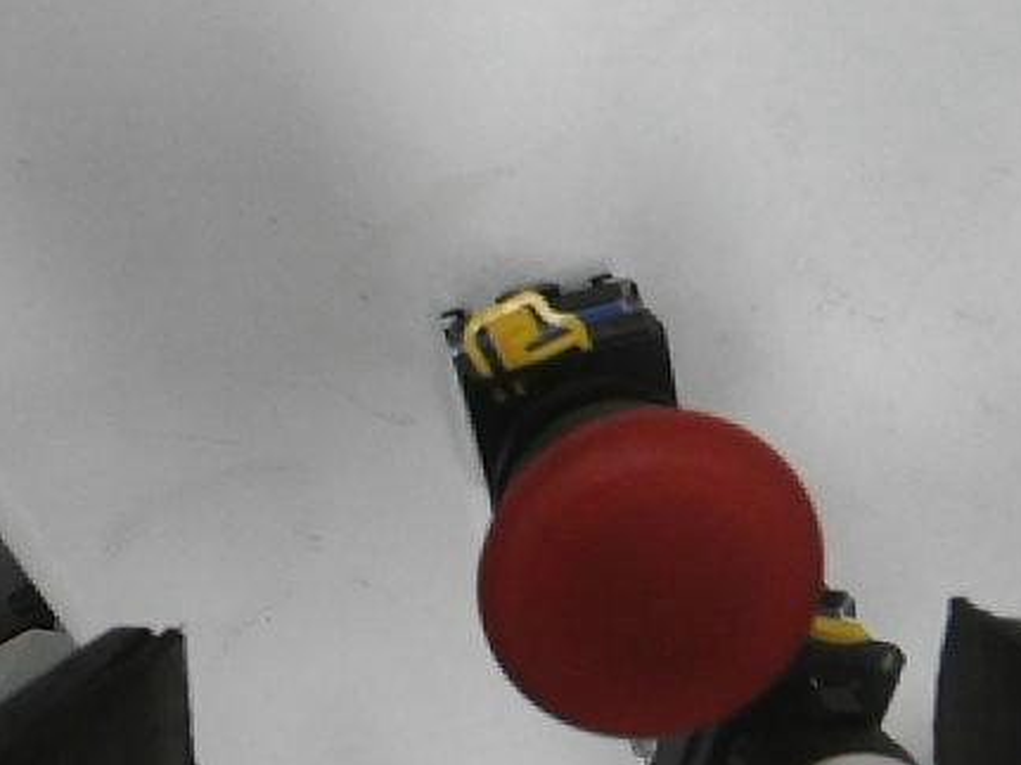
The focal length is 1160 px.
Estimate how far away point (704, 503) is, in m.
0.121
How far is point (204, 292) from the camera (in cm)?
18.0
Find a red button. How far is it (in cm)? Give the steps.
Position in the image: (652, 557)
Opposite edges: (482, 571), (820, 571)
Size in pixels = 820 - 482 = 338 px
Real size ≈ 3.7 cm
Depth = focal length * real size / size in pixels = 1160 * 3.7 / 338 = 12.7 cm
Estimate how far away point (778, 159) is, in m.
0.189
